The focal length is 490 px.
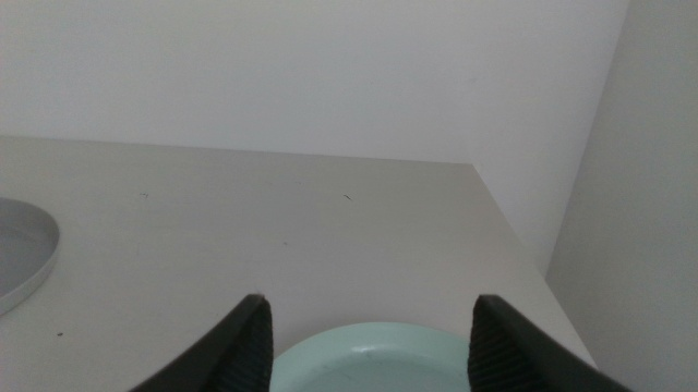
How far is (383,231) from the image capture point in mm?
488

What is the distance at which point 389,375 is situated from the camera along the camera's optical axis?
319 mm

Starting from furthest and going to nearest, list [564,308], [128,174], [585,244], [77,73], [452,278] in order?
[564,308] > [585,244] > [77,73] > [128,174] > [452,278]

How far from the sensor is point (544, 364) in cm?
8.4

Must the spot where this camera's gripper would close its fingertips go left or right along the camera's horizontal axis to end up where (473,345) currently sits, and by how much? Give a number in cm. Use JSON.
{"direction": "right", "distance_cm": 2.3}

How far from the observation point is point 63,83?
0.609 meters

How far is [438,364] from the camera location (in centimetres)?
32.5

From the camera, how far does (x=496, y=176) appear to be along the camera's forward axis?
2.218 ft

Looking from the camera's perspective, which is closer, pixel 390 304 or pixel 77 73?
pixel 390 304

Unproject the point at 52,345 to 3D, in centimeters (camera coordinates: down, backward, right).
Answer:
(9.7, -32.3, -18.9)

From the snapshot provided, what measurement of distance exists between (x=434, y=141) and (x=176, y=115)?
33.4 cm

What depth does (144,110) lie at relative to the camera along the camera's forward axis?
624 mm

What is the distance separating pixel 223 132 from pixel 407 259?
0.319 meters

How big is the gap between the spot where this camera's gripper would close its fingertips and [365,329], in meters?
0.223

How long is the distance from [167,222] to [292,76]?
0.241 meters

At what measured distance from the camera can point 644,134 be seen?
54.4 centimetres

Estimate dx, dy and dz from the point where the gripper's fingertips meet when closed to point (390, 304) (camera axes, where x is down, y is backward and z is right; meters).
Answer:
(0.052, -0.269, 0.032)

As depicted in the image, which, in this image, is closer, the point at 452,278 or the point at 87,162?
the point at 452,278

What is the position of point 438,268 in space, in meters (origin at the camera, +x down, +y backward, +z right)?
(0.062, -0.436, 0.086)

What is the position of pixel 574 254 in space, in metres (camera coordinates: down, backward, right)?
(0.077, -0.683, 0.321)

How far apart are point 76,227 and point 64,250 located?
0.134 feet

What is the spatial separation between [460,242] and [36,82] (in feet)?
1.774

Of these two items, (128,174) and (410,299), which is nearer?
(410,299)

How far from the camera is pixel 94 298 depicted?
36.7cm

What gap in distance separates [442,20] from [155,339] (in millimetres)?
458

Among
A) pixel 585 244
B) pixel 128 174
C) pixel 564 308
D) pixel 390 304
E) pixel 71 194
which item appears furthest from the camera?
pixel 564 308

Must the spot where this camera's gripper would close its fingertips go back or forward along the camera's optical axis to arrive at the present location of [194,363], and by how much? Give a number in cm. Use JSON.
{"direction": "back", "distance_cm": 3.6}
